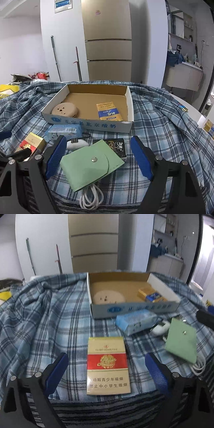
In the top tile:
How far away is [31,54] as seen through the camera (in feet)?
7.067

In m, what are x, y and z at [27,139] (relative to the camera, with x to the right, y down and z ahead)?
(-0.194, 0.079, 0.181)

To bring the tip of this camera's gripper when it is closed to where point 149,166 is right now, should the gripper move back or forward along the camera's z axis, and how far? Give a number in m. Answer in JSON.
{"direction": "back", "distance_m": 0.061}

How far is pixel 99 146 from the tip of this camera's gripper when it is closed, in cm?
6.3

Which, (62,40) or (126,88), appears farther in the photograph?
(62,40)

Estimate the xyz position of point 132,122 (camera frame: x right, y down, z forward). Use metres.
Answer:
(0.058, 0.033, 0.216)

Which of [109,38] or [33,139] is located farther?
[109,38]

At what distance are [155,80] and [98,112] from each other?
1262 millimetres

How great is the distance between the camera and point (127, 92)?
34.5 centimetres

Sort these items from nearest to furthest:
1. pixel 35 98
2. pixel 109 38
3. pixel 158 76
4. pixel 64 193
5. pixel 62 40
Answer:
1. pixel 64 193
2. pixel 35 98
3. pixel 109 38
4. pixel 158 76
5. pixel 62 40

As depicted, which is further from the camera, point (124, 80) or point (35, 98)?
point (124, 80)

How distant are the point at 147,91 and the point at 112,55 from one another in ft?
2.871

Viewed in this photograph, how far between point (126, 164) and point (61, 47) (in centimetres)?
187.1

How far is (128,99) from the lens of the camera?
31.2 cm

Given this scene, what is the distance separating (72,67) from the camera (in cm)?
163.0

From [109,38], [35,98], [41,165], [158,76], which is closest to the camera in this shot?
[41,165]

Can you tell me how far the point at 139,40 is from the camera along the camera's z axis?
1.294 meters

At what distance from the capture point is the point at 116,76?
120.0cm

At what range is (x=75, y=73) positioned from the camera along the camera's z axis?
1.701 metres

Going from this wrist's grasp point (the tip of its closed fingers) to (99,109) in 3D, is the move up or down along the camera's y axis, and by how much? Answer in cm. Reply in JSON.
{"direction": "up", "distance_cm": 3.4}

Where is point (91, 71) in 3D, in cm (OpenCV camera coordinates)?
(-18.4, -44.0, 117.7)

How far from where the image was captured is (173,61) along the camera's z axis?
102.1 cm

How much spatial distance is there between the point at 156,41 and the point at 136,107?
1.146 meters

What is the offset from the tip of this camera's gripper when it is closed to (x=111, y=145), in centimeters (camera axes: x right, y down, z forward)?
(2.1, 3.5, 6.0)

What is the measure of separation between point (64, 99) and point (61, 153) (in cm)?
30.5

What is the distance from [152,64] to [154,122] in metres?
1.141

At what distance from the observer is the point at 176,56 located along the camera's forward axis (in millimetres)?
987
